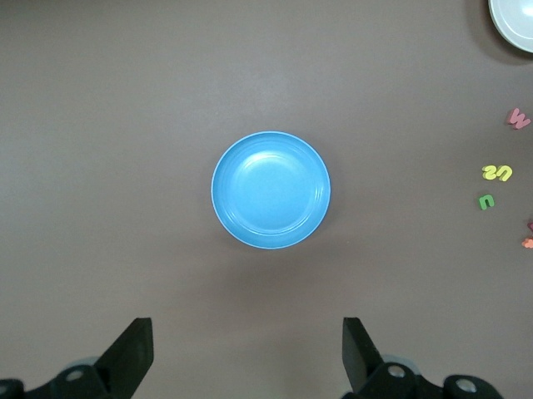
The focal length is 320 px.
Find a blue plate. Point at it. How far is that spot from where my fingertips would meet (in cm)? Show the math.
Where the fingertips would meet: pixel (248, 324), depth ≈ 16.4 cm
Blue plate: pixel (271, 190), depth ≈ 55.2 cm
Forward = object depth − fingertip depth = 55.2 − 16.4 = 38.8 cm
Right of the fingertips ≈ 1.4 cm
Down from the fingertips ≈ -8.3 cm
Straight-line distance = √(forward² + right² + down²) = √(38.8² + 1.4² + (-8.3)²) = 39.7 cm
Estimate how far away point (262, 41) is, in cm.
51.7
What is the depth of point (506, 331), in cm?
60.7
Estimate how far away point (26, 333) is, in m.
0.596
